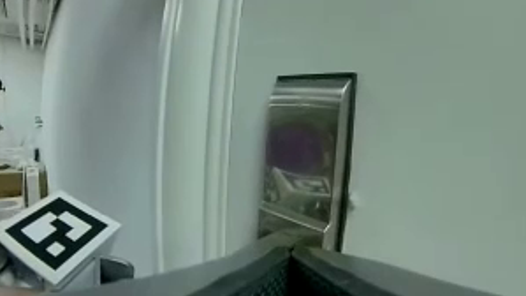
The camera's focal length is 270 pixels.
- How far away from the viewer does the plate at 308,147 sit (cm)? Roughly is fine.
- approx. 19cm
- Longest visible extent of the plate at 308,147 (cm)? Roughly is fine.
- approx. 12cm
